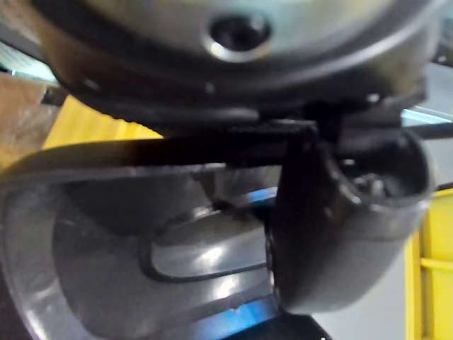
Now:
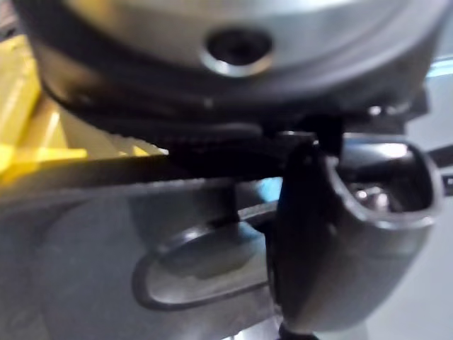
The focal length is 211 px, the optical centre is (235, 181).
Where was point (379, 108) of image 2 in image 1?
moved
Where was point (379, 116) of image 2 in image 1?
moved
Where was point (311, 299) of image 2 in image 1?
on the gripper
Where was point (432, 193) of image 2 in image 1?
on the gripper
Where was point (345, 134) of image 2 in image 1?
moved
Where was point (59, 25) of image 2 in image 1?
on the gripper
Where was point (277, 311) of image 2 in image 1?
on the gripper
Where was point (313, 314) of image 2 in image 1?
on the gripper
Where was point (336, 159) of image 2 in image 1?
moved
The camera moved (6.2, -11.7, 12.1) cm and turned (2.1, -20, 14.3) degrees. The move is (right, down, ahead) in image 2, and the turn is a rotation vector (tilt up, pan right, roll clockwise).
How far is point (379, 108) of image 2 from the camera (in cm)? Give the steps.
Match in image 1: it moved, so can't triangulate
Estimated depth ≈ 4.3 cm
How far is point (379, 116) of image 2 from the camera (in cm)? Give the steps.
Match in image 1: it moved, so can't triangulate
Estimated depth ≈ 4.3 cm
